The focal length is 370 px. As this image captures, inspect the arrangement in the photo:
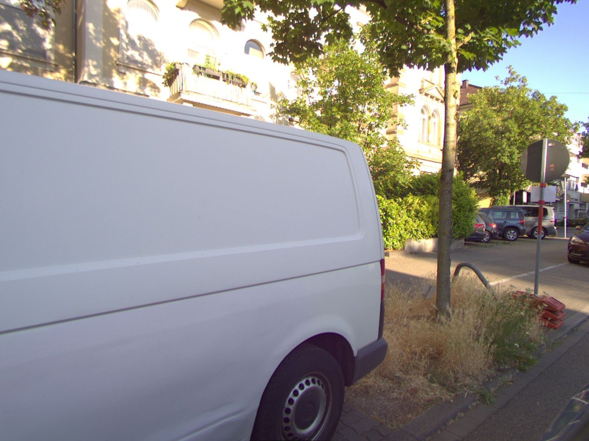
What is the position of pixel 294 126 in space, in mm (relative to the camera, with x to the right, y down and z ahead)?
(-1, -489, 1969)

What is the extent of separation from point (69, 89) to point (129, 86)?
212mm

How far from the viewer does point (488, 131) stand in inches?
902

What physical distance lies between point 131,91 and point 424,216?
37.5 ft

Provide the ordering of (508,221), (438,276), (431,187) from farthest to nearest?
(508,221), (431,187), (438,276)

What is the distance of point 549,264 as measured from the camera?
1030cm

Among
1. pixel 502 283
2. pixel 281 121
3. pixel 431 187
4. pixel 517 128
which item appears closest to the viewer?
pixel 281 121

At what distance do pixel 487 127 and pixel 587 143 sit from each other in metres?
8.42

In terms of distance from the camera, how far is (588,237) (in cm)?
1057

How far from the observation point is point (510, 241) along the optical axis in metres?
17.4

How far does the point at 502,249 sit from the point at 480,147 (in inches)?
570

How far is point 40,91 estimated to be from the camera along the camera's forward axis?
4.12ft

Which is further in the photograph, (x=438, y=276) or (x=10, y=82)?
(x=438, y=276)

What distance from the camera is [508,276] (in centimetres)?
821

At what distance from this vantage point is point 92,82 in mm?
1355

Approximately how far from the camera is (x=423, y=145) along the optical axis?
22.7 meters

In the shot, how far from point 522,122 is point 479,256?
21.1 metres

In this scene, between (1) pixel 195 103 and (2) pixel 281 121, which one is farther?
(2) pixel 281 121

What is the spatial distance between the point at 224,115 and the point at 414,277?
22.4 feet

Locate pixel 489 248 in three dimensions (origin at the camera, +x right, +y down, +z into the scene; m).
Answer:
(7.27, 1.02, 13.71)

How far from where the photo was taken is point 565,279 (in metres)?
8.15

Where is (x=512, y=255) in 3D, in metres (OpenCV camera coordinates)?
(7.08, 1.10, 11.93)

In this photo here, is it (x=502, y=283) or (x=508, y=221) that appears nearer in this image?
(x=502, y=283)
